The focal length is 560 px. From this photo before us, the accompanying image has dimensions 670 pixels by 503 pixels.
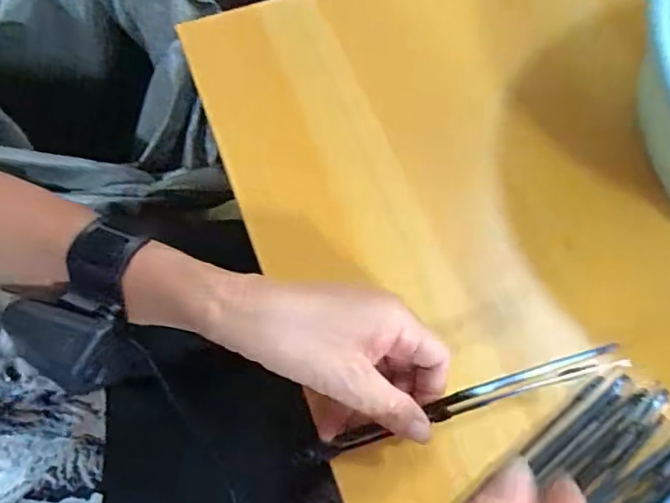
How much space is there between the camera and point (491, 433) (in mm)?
337

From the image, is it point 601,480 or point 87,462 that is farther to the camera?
point 87,462

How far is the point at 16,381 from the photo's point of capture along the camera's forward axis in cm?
33.5

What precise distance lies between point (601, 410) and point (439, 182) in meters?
0.174

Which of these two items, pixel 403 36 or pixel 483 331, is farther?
pixel 403 36

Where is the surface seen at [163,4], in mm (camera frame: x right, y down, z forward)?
(-168, -242, 549)

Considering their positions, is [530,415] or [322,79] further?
[322,79]

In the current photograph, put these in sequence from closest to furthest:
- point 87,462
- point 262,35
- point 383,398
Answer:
point 383,398 < point 87,462 < point 262,35

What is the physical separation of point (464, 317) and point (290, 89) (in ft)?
0.660

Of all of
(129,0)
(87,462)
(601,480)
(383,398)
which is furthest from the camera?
(129,0)

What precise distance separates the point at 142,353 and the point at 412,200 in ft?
0.818

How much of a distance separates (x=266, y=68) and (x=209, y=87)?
1.72 inches

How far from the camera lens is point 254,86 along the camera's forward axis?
40.6cm

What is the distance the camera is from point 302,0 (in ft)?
1.436

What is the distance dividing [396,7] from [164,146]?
0.917ft

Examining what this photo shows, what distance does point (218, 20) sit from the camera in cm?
42.9

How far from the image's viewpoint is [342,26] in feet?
1.404

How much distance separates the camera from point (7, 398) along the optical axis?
12.78 inches

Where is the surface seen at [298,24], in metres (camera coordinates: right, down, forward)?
(-0.028, -0.173, 0.427)

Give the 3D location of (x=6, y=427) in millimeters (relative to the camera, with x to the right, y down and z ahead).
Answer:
(-182, 97, 310)

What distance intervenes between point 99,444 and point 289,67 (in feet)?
0.983

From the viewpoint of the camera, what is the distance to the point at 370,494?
0.321m

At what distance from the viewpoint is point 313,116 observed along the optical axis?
395 mm
